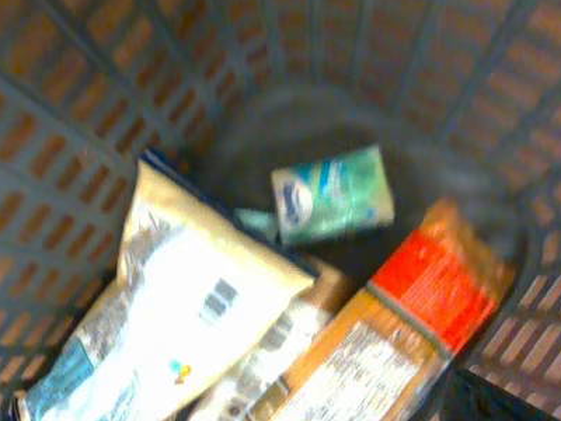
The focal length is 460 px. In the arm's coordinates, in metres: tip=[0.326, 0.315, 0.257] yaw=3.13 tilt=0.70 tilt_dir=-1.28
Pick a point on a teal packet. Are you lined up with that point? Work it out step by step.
Teal packet: pixel (331, 192)
Spot straight below the gripper: (296, 354)
Offset right in the image: about 0.024 m
Offset up in the image: about 0.103 m
Image right, in the arm's axes = (cos(yaw), sin(yaw)) = (cos(3.13), sin(3.13)) = (-1.000, 0.012)
Image up, in the arm's axes = (-sin(yaw), cos(yaw)) = (-0.012, -1.000)
Move = offset right * image right + offset up * image up = 0.024 * (-1.000, 0.012) + 0.103 * (-0.012, -1.000) = (-0.025, -0.103) m
Target = tip + move = (0.326, 0.315) + (-0.025, -0.103) = (0.301, 0.212) m
Distance to move = sqrt((-0.025)^2 + (-0.103)^2) = 0.106 m
Lined up (within 0.02 m)? 0.106 >= 0.02, so no
